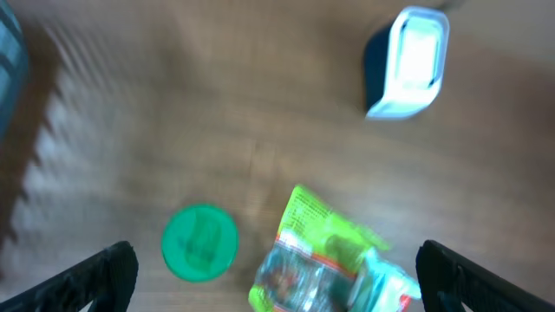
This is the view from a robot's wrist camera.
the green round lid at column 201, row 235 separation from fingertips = 0.167 m.
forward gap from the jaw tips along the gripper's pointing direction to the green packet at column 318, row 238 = 0.197 m.
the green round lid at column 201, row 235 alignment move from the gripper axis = Left: 0.066 m and down: 0.097 m.
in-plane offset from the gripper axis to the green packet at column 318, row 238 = Right: 0.051 m and down: 0.172 m.
